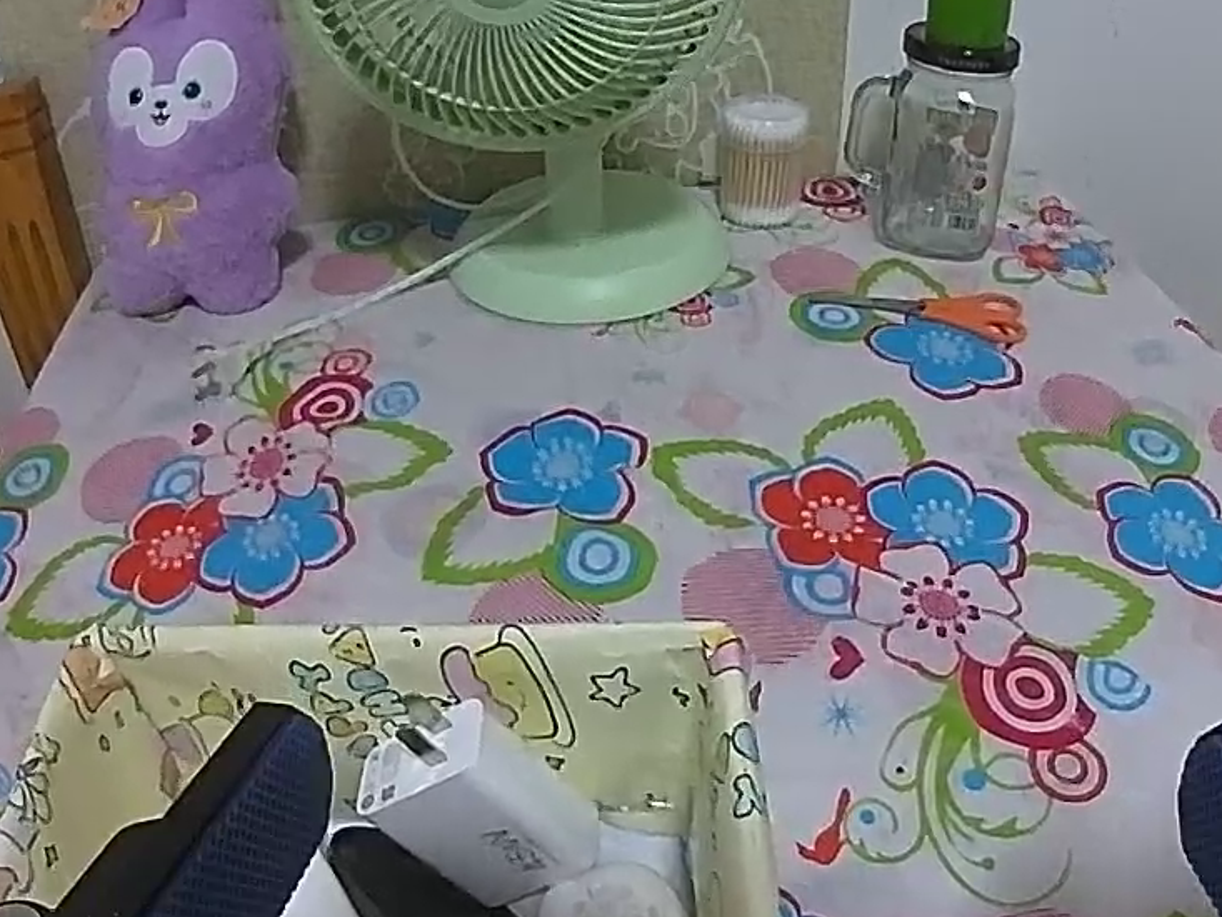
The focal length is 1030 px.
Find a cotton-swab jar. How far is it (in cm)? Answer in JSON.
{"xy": [764, 160], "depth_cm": 65.4}
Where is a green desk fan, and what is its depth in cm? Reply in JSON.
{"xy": [539, 40], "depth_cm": 43.6}
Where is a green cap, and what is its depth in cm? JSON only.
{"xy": [971, 4], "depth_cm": 55.9}
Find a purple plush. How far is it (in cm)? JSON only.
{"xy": [192, 140], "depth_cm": 52.0}
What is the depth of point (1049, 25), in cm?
72.3
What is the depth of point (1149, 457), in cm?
49.4
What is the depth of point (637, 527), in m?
0.44
